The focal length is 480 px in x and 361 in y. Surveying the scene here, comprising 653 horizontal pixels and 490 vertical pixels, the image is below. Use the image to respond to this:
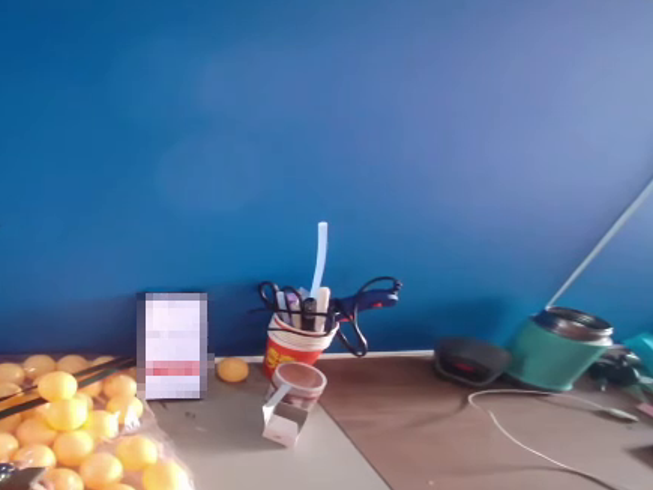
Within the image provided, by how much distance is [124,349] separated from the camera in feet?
1.737

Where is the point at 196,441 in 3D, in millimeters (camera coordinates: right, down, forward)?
(-130, 278, 485)

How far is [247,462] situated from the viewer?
48.1 centimetres

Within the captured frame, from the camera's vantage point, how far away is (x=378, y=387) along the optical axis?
69.6 centimetres

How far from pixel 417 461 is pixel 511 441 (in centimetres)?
13.6

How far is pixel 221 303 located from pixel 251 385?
0.487ft

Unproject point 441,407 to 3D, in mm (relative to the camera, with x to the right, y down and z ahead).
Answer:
(132, 276, 699)

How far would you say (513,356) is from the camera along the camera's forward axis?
0.808m

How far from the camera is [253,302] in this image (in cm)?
59.1

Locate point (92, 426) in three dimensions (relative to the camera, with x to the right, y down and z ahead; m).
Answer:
(-0.217, 0.238, 0.412)

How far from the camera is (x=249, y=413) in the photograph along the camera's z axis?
1.813 feet

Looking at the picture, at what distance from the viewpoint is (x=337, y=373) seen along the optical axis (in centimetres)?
69.4

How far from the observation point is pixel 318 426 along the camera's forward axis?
1.881 feet

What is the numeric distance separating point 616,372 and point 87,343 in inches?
31.23

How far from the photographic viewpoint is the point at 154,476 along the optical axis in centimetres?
39.5
